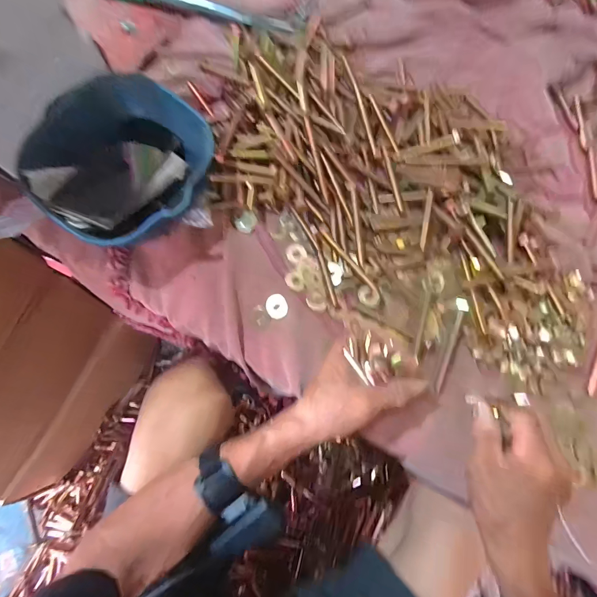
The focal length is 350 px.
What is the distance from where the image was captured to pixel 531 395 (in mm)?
396

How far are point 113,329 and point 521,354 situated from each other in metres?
0.68

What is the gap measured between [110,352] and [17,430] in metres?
0.19

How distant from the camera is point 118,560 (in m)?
0.30

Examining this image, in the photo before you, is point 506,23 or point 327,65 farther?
point 506,23

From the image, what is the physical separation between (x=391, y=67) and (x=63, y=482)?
3.265 ft

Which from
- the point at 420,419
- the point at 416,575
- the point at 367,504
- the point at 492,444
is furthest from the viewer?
the point at 367,504

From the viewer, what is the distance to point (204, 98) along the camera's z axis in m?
0.48

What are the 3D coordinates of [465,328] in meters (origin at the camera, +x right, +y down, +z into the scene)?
(0.196, 0.035, 0.407)

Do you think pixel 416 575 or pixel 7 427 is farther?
pixel 7 427

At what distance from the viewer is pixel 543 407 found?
39.4cm

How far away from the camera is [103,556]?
0.30 metres

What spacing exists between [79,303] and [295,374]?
0.41m

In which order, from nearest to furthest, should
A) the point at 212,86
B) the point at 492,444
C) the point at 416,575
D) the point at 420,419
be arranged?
the point at 492,444 < the point at 420,419 < the point at 416,575 < the point at 212,86

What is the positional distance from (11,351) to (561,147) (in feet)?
2.67

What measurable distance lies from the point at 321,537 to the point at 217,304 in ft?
1.58

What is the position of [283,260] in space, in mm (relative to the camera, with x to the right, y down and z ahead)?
(-19, -47, 431)

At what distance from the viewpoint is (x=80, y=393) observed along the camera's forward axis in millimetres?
656

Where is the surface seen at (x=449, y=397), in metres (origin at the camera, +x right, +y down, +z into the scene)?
(0.172, 0.113, 0.397)

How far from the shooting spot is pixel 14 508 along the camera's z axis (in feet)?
2.38

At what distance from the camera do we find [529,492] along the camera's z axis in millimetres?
296

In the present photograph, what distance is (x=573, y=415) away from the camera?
393 mm

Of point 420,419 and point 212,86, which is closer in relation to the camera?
point 420,419
